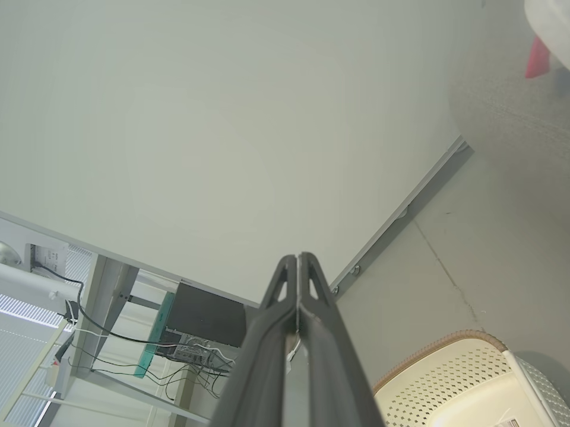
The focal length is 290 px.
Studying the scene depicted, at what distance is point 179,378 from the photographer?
253.5 centimetres

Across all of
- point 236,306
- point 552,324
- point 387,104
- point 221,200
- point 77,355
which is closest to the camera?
point 552,324

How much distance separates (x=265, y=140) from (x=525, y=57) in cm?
51.1

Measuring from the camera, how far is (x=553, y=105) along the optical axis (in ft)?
0.712

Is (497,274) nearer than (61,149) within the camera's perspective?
Yes

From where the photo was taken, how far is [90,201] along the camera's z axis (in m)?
0.750

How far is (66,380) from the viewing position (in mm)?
1228

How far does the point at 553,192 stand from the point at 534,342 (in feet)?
1.116

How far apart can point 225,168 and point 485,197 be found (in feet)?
2.011

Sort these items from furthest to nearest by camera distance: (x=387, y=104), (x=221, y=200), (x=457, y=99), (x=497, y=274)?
(x=221, y=200)
(x=387, y=104)
(x=497, y=274)
(x=457, y=99)

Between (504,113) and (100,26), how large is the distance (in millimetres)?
676

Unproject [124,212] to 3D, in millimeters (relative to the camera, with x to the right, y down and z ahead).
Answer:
(-416, -1, 770)

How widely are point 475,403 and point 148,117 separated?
33.28 inches

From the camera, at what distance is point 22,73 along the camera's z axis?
0.596 meters

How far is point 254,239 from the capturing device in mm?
832

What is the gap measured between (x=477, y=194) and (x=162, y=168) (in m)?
0.753

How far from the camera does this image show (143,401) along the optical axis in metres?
1.418

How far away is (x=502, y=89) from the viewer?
0.909ft

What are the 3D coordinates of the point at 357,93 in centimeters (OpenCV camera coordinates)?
(16.0, -26.1, 65.1)

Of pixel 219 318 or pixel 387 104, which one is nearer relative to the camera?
pixel 387 104

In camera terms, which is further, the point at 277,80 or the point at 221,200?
the point at 221,200

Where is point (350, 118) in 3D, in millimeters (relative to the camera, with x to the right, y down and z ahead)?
(149, -216, 676)

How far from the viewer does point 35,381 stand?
2.132 meters
